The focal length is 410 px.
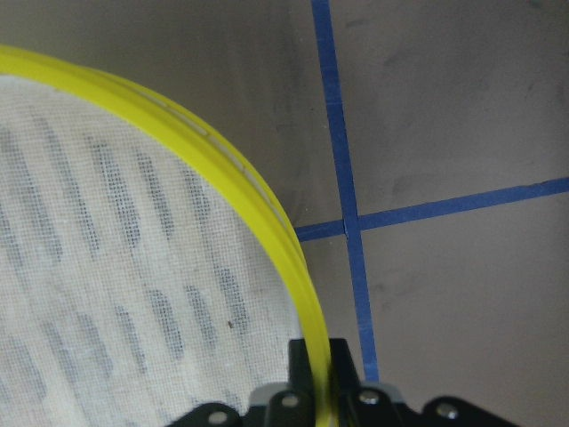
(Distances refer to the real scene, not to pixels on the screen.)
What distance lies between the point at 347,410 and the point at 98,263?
10.3 cm

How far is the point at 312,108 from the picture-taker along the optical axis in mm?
247

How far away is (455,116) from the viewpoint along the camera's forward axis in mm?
256

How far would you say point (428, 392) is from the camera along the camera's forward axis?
29.9 centimetres

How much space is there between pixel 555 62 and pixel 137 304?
0.275 m

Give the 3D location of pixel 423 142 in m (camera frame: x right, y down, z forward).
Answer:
(0.084, -0.043, 0.258)

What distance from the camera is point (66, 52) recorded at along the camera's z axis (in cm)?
22.8

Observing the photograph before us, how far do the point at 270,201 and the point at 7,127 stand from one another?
0.095m

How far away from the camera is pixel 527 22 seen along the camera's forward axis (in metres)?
0.247

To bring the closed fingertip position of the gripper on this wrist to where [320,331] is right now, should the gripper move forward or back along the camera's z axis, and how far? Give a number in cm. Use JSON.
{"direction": "back", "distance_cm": 2.9}

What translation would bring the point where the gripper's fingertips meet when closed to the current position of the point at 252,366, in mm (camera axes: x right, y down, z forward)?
(-25, 2, 3)

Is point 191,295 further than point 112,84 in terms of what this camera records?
Yes

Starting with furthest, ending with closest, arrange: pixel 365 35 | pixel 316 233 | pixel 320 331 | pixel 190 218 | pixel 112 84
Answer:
pixel 316 233 > pixel 365 35 > pixel 190 218 > pixel 320 331 > pixel 112 84

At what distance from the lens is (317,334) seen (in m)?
0.131

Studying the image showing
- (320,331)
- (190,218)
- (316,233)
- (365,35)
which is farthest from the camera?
(316,233)

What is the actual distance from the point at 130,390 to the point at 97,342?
0.024m

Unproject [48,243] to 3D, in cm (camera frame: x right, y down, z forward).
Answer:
(-8.9, 1.2, 15.0)

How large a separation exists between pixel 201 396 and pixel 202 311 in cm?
3.5

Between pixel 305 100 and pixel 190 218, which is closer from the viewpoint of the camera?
pixel 190 218

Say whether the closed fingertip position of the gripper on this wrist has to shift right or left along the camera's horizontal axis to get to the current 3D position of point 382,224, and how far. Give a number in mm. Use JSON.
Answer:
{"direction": "right", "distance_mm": 50}

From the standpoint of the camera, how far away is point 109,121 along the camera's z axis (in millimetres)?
138

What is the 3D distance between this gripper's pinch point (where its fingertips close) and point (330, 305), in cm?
11.8

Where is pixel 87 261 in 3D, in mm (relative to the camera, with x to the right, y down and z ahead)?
(-75, 19, 153)

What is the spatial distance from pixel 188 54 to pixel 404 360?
24.6cm

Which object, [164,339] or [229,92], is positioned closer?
[164,339]

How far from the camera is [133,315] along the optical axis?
6.27 inches

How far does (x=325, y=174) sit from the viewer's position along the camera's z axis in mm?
257
